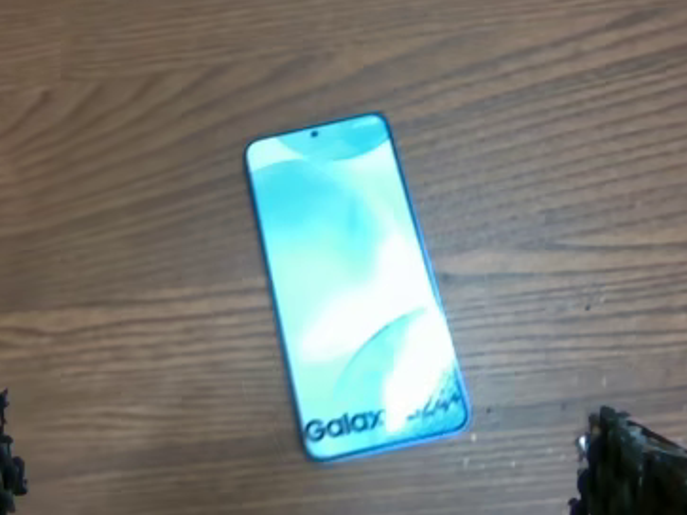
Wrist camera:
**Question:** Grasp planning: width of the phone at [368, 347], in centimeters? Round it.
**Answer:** ~7 centimetres

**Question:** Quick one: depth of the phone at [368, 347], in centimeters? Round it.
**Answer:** ~28 centimetres

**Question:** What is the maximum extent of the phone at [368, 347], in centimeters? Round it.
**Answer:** ~16 centimetres

